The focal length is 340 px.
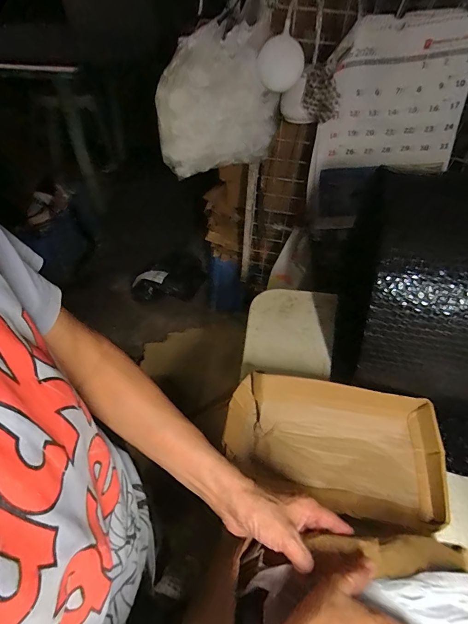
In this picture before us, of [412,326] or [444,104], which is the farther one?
[444,104]

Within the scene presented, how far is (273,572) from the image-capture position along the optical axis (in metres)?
0.325

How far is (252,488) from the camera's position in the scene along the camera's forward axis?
1.120 ft

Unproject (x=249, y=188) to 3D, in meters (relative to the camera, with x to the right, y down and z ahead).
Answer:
(0.045, -0.352, 0.980)

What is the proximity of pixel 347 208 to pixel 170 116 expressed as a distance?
0.495 meters

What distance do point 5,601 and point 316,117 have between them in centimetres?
83.7

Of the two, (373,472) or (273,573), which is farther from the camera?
(373,472)

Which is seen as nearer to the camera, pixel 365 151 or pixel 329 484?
pixel 329 484

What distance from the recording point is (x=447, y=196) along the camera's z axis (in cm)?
72.4

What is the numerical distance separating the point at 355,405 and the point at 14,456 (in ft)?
1.587

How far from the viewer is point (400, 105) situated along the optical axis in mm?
715

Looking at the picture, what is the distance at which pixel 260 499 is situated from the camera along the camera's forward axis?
0.334 meters

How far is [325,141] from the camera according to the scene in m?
0.829

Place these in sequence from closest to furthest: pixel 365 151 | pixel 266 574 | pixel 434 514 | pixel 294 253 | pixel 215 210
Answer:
pixel 266 574
pixel 434 514
pixel 365 151
pixel 294 253
pixel 215 210

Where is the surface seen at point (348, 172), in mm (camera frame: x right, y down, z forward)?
(285, -348, 853)

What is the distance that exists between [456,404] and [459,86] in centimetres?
61.5

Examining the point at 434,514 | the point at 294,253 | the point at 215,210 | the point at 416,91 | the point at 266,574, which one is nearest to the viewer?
the point at 266,574

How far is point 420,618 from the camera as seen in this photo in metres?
0.319

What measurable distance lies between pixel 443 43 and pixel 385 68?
0.329 ft

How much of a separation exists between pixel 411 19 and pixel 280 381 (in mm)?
696

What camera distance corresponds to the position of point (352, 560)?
1.094 feet

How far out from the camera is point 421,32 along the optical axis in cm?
62.9

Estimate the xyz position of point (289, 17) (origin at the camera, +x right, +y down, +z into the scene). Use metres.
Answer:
(0.106, -0.568, 0.661)
